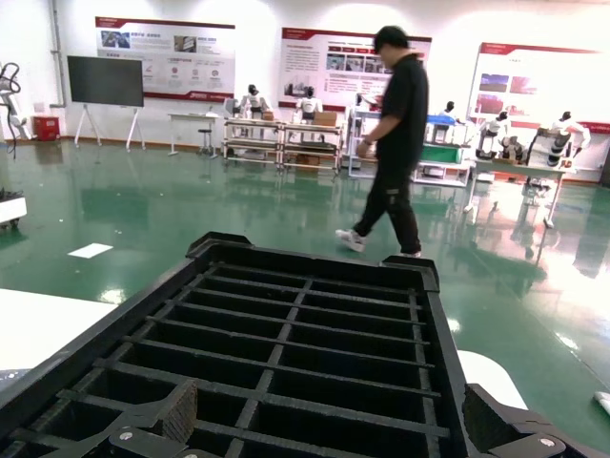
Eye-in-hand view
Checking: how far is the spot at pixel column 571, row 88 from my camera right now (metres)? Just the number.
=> 5.97
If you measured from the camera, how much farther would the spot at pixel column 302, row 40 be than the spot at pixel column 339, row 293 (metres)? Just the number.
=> 5.71
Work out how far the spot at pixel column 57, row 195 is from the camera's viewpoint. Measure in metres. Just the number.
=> 4.04
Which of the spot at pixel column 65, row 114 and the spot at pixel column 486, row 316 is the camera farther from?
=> spot at pixel column 65, row 114
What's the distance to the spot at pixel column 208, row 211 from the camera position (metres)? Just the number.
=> 3.95
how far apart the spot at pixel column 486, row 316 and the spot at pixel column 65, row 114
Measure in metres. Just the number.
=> 7.63
